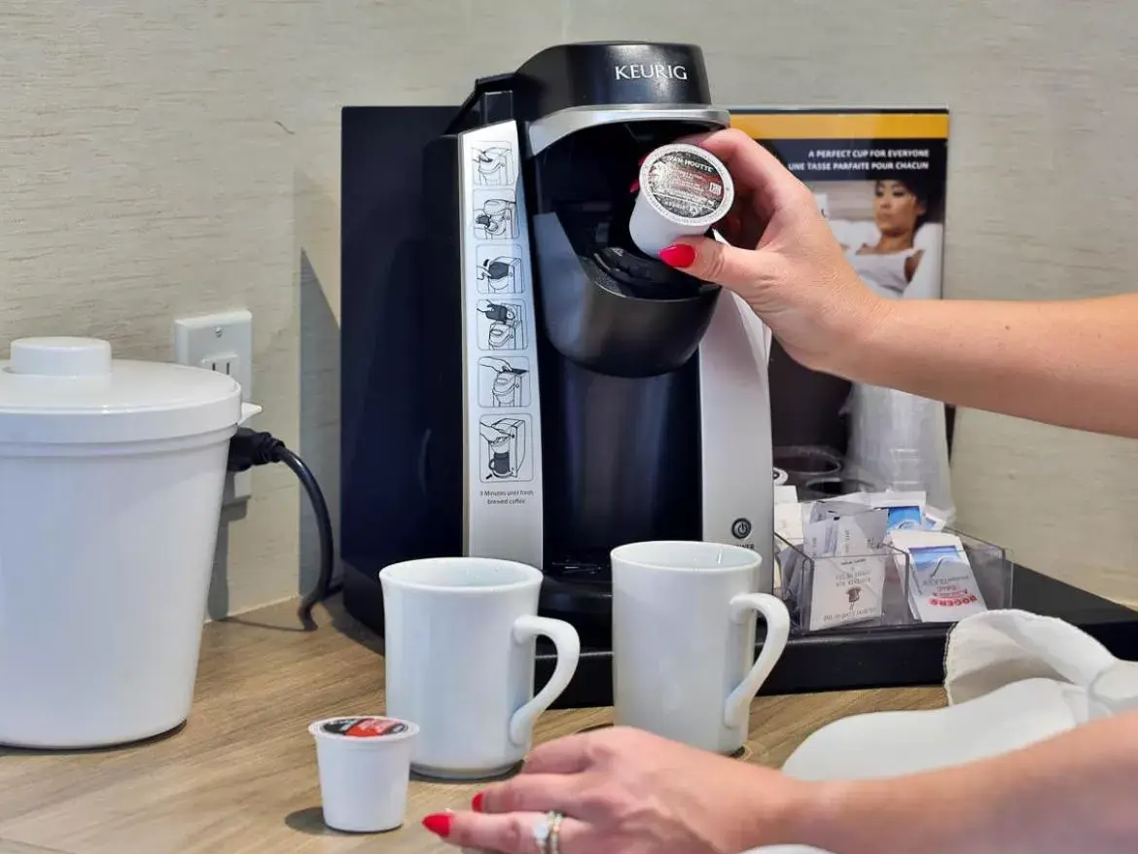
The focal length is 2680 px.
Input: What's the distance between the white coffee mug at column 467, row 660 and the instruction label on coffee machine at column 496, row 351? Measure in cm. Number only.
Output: 21
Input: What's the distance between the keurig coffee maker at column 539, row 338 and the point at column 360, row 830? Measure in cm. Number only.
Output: 32
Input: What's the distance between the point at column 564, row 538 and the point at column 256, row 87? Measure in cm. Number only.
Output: 33
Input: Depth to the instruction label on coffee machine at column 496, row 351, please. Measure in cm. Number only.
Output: 140
